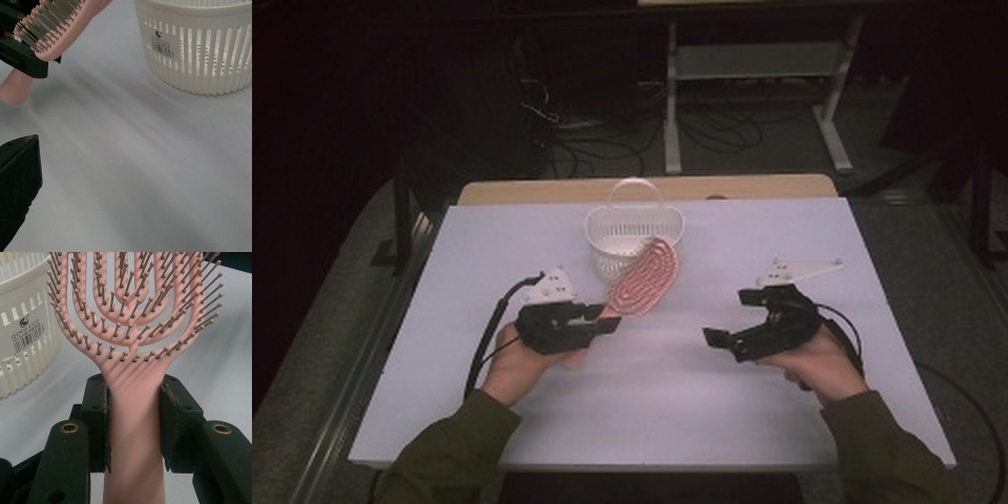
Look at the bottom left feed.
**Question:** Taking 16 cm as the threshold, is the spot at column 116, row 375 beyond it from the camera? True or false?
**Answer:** False

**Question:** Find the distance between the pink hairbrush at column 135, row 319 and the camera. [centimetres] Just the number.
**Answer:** 7.8

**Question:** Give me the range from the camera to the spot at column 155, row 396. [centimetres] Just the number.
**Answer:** 8.6

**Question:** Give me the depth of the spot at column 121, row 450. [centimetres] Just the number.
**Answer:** 8.3

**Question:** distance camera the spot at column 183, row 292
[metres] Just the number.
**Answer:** 0.088

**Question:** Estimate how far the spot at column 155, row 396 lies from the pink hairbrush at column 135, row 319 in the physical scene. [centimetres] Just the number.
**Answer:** 2.9

